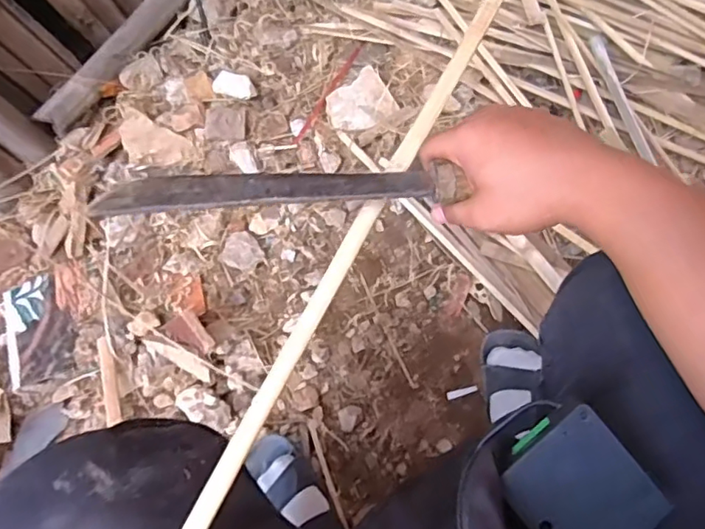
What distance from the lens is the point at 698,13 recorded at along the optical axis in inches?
31.95

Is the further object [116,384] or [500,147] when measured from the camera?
[116,384]

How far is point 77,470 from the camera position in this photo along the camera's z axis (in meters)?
0.398

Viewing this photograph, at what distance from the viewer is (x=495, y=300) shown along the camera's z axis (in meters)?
0.801

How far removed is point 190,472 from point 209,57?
0.696 metres

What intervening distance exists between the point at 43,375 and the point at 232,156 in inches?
14.41

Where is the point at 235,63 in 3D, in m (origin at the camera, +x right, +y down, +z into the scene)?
(-0.180, -0.327, 0.918)

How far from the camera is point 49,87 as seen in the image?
883mm

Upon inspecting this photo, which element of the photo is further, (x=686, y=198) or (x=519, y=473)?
(x=519, y=473)

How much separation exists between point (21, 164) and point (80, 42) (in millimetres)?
198

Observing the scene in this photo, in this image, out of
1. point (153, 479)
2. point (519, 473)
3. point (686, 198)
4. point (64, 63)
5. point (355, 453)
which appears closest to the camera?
point (686, 198)

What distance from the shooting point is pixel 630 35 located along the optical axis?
0.811 m

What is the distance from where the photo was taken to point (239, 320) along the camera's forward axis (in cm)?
83.5

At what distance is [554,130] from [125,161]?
699 mm

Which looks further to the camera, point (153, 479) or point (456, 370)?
point (456, 370)

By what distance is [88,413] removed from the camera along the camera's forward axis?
2.717 feet

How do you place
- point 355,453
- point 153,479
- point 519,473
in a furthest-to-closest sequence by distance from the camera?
1. point 355,453
2. point 153,479
3. point 519,473

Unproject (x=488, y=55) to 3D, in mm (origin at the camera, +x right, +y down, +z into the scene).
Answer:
(221, -337, 849)

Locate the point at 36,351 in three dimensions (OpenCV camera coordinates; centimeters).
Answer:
(-38.5, 10.0, 82.2)

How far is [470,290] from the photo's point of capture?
32.04 inches

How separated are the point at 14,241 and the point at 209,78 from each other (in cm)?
34.5

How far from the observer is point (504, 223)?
1.161ft

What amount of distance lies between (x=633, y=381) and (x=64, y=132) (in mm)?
840
